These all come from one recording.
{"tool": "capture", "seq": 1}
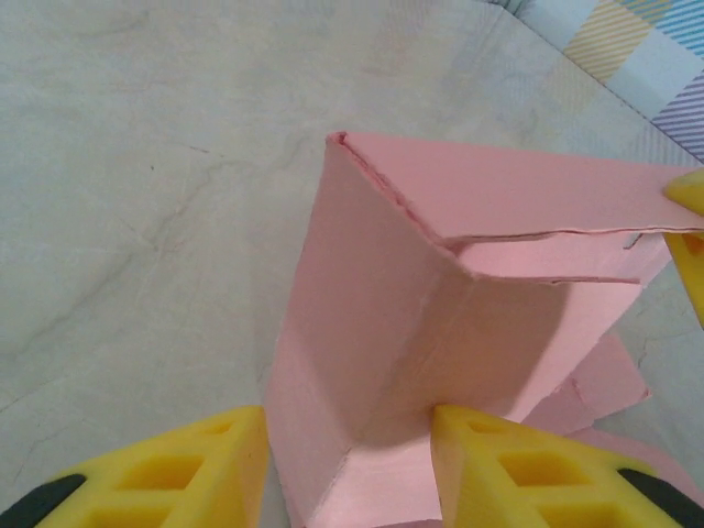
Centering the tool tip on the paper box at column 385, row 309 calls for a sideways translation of 0.006 metres right.
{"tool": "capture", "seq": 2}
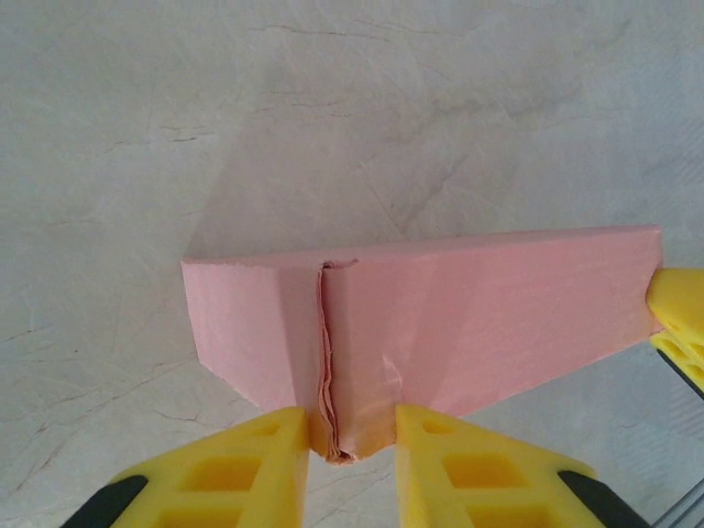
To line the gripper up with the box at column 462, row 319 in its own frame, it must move 0.016 metres up.
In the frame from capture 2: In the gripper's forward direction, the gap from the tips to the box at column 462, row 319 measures 0.019 metres.
